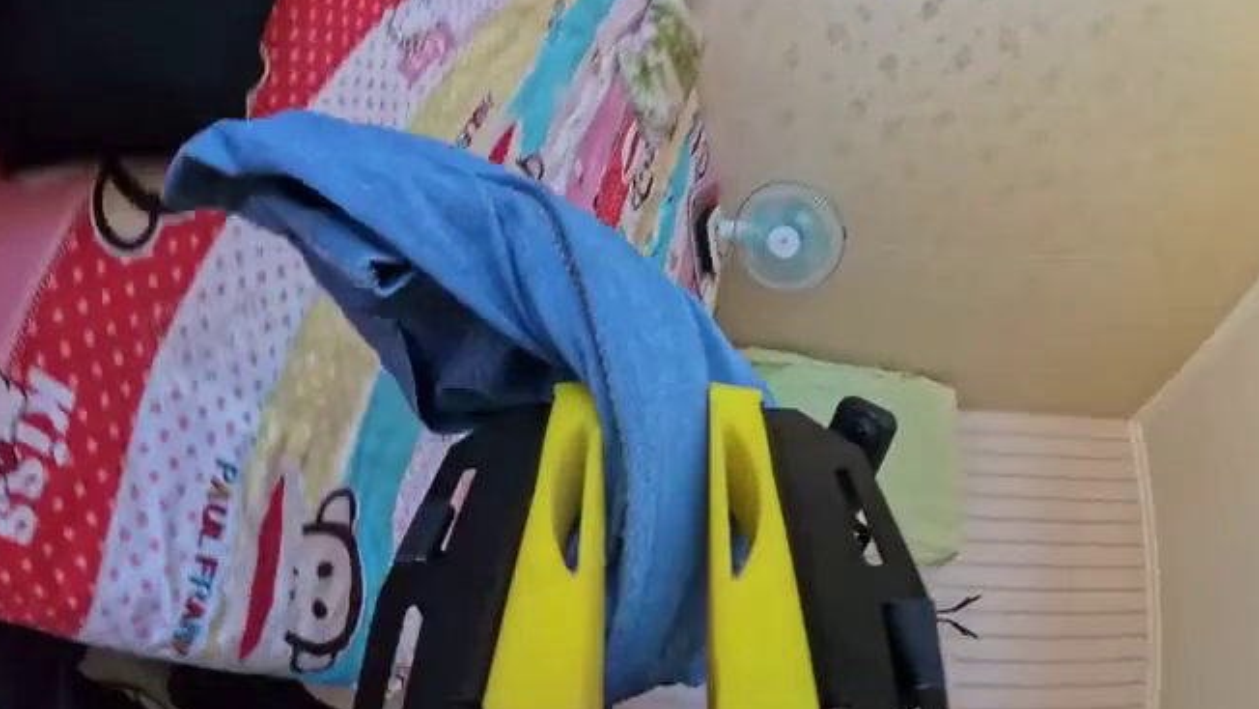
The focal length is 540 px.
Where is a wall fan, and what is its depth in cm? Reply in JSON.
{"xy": [784, 234], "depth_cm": 157.7}
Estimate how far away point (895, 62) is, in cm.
123.8
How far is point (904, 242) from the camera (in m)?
1.819
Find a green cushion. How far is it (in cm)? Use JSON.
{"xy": [927, 458], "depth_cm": 232.8}
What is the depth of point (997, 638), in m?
2.140
